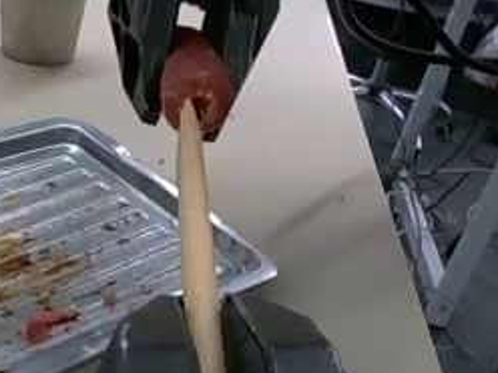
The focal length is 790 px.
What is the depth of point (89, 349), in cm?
27.3
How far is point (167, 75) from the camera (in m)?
0.181
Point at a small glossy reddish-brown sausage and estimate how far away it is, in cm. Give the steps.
Pixel: (195, 75)
Edges: (162, 71), (233, 95)
Size in the image = √((233 - 162)² + (95 - 71)²) = 75 px
True size ≈ 1.7 cm
Depth = focal length · true size / size in the image = 790 · 1.7 / 75 = 17.9 cm
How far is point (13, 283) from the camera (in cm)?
29.6
